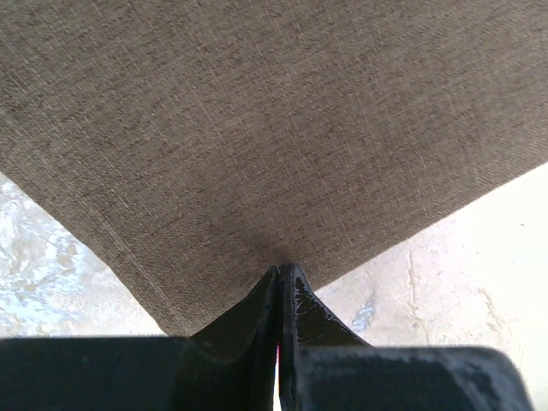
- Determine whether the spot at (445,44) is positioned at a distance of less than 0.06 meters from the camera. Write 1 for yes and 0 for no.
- 0
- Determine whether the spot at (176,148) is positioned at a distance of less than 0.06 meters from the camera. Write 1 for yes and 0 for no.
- 0
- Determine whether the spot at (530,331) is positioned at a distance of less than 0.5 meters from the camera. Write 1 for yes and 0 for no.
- 1
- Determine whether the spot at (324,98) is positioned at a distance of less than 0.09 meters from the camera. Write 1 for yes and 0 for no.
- 0
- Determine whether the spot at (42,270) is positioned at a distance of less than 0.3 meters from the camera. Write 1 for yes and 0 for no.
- 1
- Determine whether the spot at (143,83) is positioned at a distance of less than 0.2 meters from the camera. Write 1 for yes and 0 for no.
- 1
